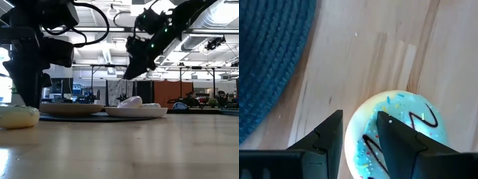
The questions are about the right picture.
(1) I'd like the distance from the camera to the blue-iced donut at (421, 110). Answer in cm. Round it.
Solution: 12 centimetres
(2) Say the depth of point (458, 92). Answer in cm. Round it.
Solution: 17 centimetres
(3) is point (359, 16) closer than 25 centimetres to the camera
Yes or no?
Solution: yes
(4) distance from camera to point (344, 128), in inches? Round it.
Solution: 5 inches
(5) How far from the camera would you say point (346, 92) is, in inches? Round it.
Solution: 5 inches
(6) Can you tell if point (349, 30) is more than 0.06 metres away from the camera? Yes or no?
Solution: yes
